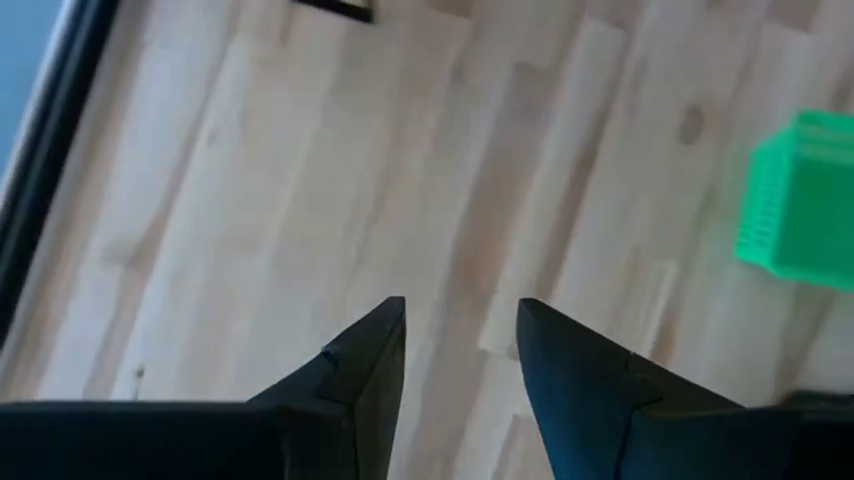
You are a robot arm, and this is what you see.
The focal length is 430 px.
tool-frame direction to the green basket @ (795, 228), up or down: down
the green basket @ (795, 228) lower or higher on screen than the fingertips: higher
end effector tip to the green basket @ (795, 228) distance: 36.5 centimeters
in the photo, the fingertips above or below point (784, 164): below
